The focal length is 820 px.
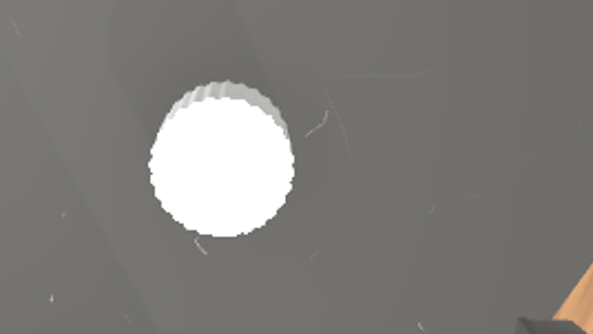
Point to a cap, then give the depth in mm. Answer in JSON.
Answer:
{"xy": [222, 160], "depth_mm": 191}

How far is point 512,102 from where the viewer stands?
215 mm

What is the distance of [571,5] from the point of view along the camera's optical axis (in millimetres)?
209

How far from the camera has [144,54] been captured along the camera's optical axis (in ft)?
0.68

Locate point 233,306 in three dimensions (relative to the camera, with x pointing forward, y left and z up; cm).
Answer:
(22.5, 1.8, -3.9)

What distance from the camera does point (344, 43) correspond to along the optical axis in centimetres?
20.8

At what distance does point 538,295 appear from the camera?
229 mm

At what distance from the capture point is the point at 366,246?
22.3 centimetres

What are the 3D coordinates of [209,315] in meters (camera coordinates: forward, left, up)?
(0.226, 0.024, -0.042)

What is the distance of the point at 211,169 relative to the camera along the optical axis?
19.2cm

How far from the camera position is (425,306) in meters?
0.23
